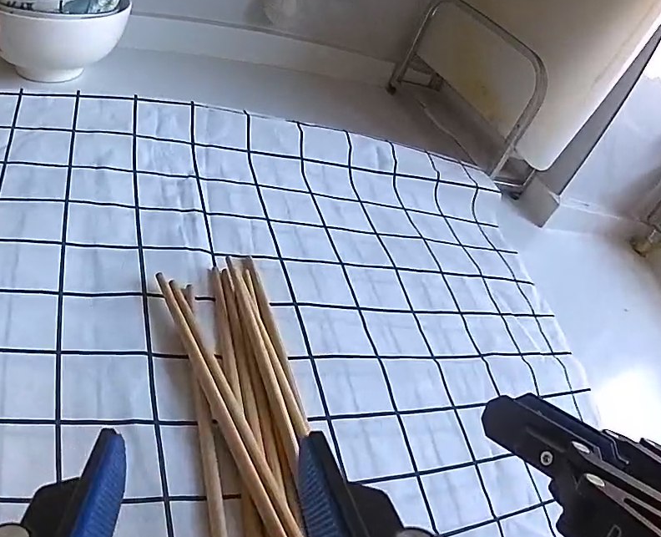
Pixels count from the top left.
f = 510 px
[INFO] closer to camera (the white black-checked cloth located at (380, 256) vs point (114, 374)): Point (114, 374)
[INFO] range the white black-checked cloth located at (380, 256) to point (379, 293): 0.039 metres
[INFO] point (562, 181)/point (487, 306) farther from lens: Point (562, 181)
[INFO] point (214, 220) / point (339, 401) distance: 0.148 metres
